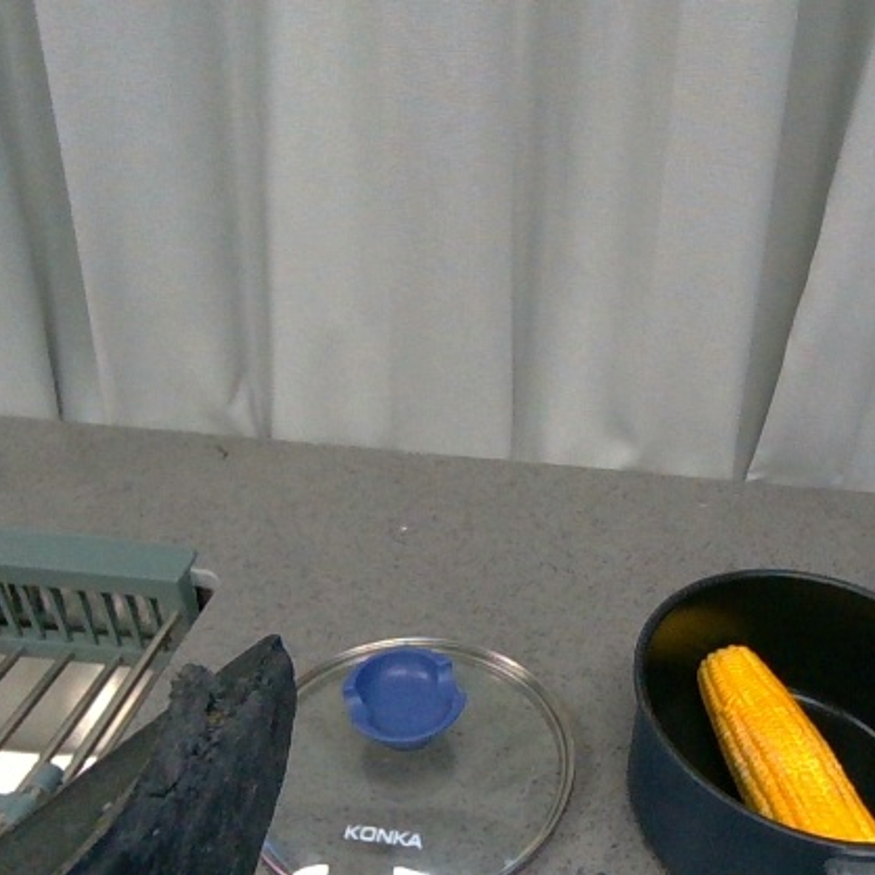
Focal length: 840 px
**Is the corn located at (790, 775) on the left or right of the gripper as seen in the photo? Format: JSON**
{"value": "right"}

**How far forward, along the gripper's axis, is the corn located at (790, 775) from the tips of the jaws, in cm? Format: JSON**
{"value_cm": 18.6}

